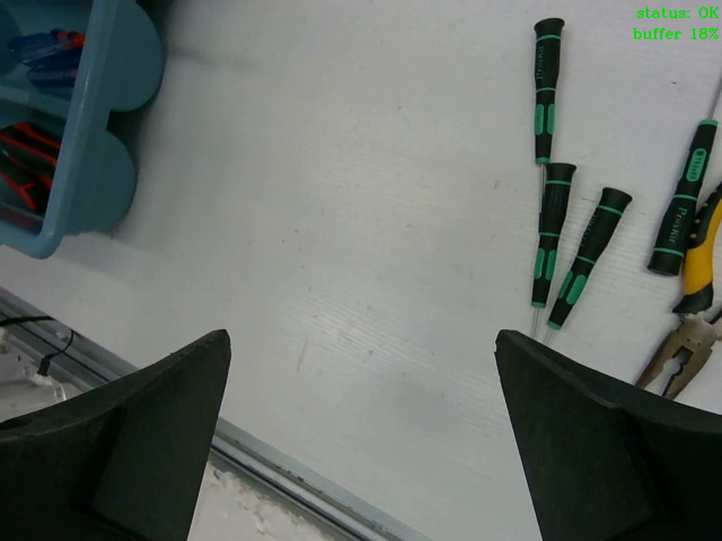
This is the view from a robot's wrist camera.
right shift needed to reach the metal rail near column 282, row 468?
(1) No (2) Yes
1
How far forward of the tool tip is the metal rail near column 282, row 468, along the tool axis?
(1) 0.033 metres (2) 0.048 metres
2
